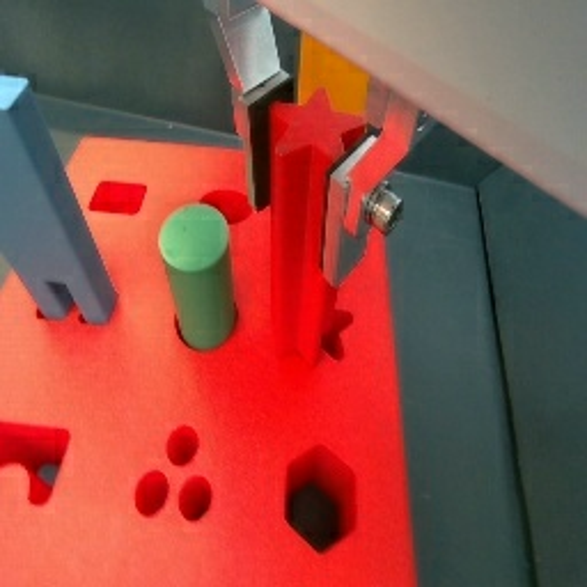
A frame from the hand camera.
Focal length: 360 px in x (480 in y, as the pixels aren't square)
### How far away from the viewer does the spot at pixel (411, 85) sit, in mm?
roughly 66 millimeters

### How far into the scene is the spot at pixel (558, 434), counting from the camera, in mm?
roughly 211 millimeters

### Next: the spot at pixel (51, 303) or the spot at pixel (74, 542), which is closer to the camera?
the spot at pixel (74, 542)

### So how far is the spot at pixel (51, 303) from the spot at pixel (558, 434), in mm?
roughly 297 millimeters

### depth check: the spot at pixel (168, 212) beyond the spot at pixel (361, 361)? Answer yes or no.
yes

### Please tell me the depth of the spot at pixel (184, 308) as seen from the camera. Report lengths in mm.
roughly 176 millimeters

